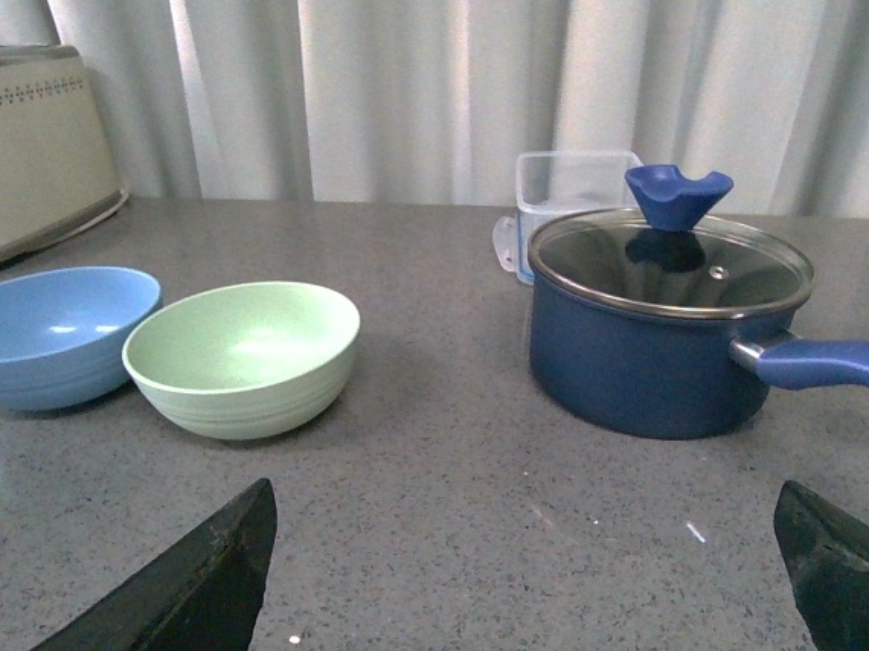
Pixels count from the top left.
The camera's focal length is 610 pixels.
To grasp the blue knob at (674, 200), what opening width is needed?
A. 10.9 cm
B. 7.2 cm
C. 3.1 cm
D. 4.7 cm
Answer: D
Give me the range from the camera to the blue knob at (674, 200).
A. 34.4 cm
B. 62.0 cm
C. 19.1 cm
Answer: A
